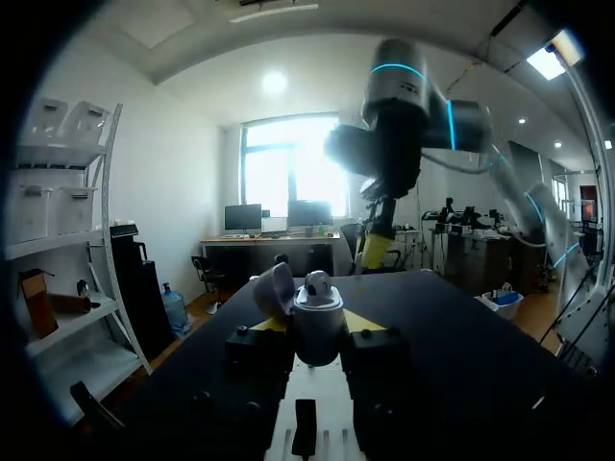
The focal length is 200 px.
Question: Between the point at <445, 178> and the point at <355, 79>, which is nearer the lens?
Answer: point at <355, 79>

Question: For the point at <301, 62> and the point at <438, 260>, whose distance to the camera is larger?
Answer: point at <438, 260>

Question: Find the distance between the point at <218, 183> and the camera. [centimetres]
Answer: 276

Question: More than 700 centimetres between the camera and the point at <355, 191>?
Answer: Nope

